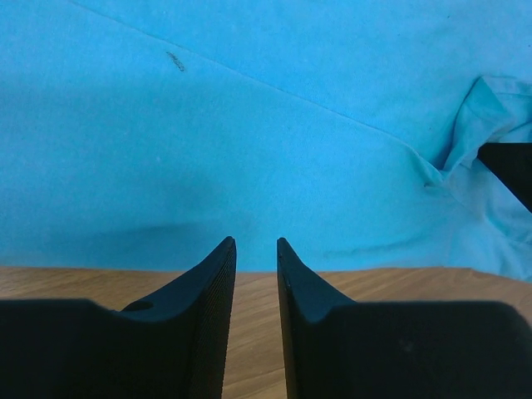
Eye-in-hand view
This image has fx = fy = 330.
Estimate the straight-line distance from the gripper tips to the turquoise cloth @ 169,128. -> roughly 7.2cm
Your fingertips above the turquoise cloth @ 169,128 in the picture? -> no
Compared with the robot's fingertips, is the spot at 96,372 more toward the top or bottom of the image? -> bottom
